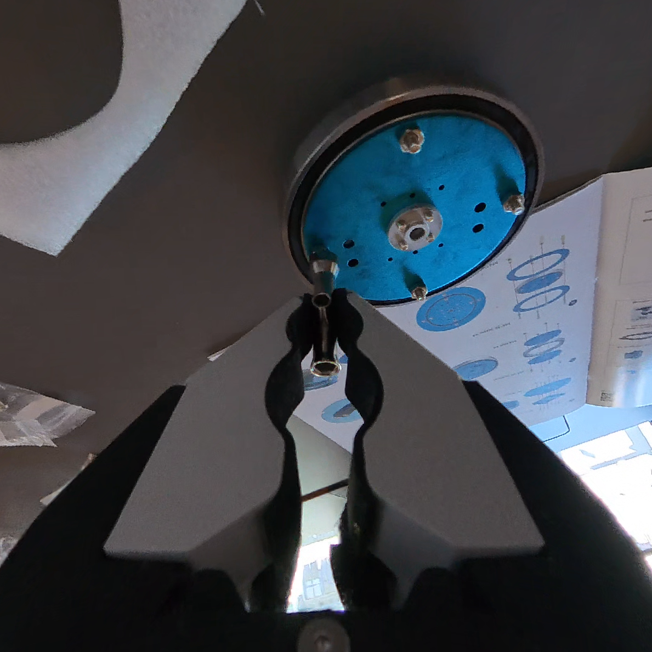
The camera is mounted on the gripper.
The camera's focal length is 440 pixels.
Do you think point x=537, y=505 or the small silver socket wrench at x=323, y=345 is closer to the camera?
Point x=537, y=505

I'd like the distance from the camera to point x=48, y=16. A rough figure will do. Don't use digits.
Twelve centimetres

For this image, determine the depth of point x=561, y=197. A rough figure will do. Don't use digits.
Twenty centimetres

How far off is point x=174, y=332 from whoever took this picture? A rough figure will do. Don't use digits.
Twenty-two centimetres

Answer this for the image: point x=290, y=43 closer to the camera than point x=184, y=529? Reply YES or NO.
NO

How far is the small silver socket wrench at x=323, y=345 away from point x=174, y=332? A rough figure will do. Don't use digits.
Twelve centimetres

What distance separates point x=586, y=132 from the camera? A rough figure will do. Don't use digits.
Seventeen centimetres

